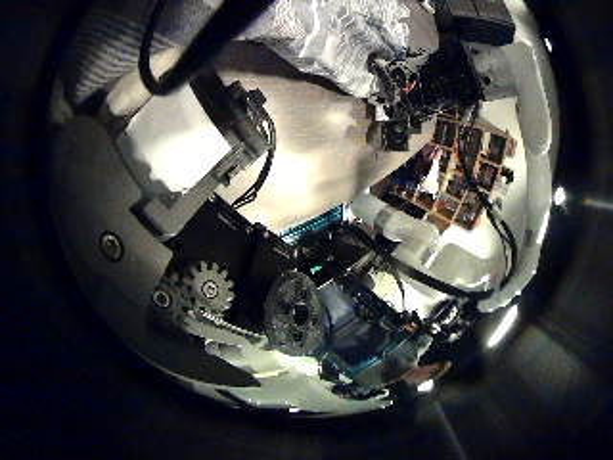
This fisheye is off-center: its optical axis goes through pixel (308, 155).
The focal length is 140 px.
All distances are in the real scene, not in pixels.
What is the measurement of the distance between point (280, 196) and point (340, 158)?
0.14 m

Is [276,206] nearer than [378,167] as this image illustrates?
Yes

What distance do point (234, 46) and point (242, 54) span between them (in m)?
0.01

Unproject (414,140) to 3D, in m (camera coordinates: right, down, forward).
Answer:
(0.424, -0.057, 0.498)

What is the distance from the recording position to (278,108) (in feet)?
0.67

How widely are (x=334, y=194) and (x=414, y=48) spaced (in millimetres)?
553

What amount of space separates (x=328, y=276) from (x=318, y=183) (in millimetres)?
326

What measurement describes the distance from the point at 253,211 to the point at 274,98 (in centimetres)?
18.7

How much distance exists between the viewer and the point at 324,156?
0.898 ft

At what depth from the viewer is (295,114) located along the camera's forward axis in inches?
8.65

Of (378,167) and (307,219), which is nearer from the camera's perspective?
(307,219)

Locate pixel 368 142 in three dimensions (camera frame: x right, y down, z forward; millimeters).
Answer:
(144, -30, 334)

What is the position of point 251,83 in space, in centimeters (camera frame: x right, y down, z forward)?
(-7.6, -9.6, 17.4)

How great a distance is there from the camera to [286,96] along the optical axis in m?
0.20

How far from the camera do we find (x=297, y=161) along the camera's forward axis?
0.25 meters

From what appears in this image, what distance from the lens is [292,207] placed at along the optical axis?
0.887 feet

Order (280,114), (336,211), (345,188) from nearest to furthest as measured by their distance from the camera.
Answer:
(280,114) → (345,188) → (336,211)

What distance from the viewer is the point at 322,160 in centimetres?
27.5

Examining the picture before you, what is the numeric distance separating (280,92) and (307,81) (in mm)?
49

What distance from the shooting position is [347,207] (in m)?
0.50

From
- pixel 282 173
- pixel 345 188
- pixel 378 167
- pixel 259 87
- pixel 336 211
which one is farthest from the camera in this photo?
pixel 336 211

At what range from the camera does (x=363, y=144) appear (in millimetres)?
324
